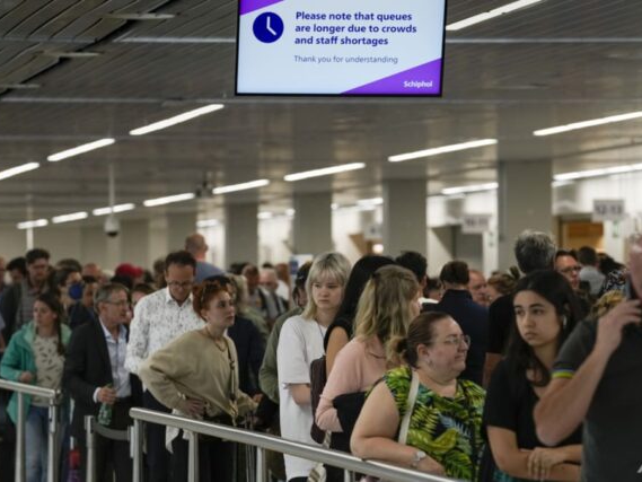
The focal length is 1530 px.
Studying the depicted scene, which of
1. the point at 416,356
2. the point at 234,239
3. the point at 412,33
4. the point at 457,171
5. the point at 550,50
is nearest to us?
the point at 416,356

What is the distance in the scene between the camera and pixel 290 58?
30.1ft

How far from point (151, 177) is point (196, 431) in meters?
21.5

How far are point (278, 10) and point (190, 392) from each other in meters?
2.35

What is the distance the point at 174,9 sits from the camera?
1020cm

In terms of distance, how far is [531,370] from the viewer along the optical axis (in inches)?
173

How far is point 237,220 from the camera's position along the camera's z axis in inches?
1511

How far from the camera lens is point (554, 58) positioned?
13.1m

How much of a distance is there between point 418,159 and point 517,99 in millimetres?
8772

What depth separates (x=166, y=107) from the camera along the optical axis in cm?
1645

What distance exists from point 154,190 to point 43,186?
2595 mm

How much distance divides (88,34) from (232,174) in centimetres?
1620

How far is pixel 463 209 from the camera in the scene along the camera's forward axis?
39154 millimetres

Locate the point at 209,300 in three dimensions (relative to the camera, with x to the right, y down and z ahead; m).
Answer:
(-0.60, 0.32, 8.21)

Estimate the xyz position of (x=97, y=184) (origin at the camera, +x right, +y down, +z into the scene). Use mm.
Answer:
(-4340, -1096, 29723)

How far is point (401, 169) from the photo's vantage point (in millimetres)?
27257

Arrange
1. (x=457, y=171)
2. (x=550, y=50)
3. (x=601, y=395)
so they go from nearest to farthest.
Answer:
(x=601, y=395)
(x=550, y=50)
(x=457, y=171)

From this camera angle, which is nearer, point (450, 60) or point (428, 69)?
point (428, 69)

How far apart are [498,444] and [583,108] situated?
1338 centimetres

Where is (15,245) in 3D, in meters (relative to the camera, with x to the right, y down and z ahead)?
(-11.41, 0.17, 57.04)

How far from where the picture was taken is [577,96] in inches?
632

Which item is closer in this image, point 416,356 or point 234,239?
point 416,356
